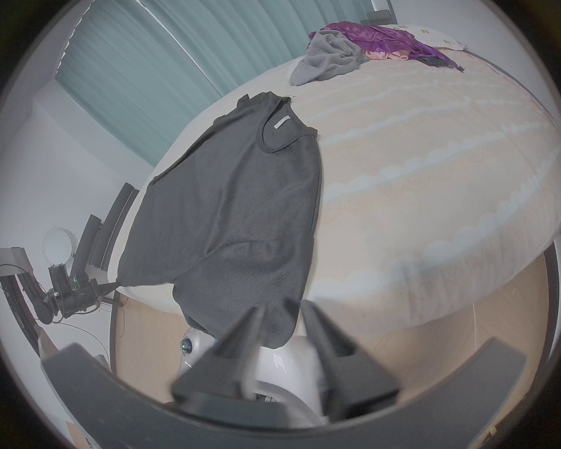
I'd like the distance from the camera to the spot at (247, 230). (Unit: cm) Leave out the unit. 14.8
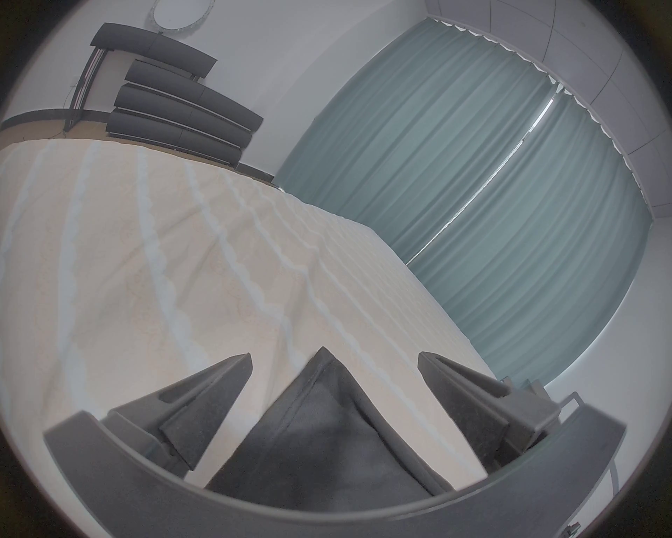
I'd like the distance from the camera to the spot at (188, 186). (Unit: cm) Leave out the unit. 19.5
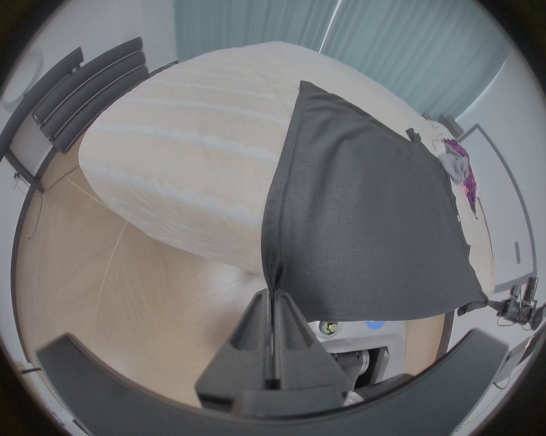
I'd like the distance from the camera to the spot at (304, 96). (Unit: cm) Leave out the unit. 22.3
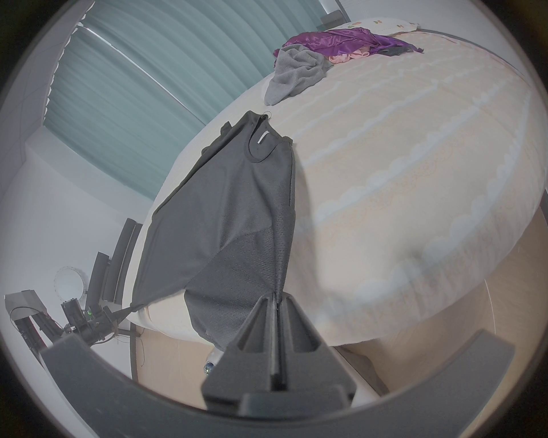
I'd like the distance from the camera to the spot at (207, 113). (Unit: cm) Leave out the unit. 129.7
